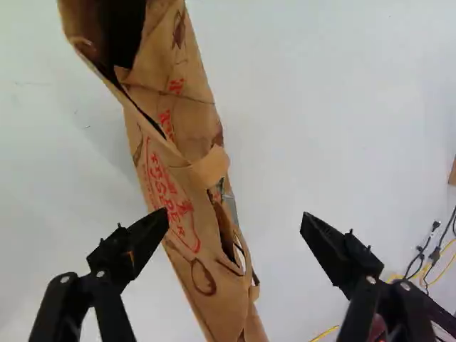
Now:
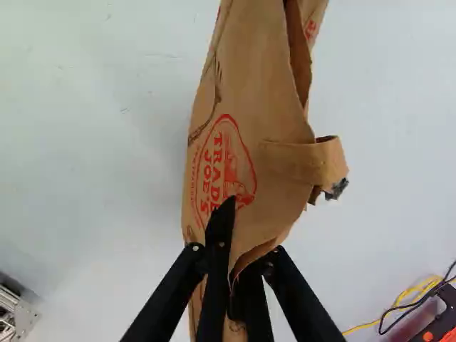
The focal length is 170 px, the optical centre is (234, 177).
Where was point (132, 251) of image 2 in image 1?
hidden
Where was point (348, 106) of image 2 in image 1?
[312, 126]
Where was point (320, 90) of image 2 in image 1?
[286, 111]
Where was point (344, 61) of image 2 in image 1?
[306, 86]
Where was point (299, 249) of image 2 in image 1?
[273, 260]
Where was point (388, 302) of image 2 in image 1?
hidden
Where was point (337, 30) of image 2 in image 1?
[299, 57]
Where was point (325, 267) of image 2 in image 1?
[298, 275]
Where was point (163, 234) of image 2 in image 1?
hidden
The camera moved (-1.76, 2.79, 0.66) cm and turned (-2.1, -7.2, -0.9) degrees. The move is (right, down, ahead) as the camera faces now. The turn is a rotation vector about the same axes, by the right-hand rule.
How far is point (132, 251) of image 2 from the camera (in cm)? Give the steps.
In image 1: hidden, so can't triangulate
Depth by eye ≈ 47.4 cm
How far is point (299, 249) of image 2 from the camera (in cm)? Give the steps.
In image 1: (273, 260)
Lens distortion: small
Corrected for the turn = (273, 260) rotated by (2.1, 7.2, 0.9) degrees = (294, 256)
Parallax in y = 256 - 249 = 7 px, too small to triangulate
Depth by eye ≈ 60.2 cm
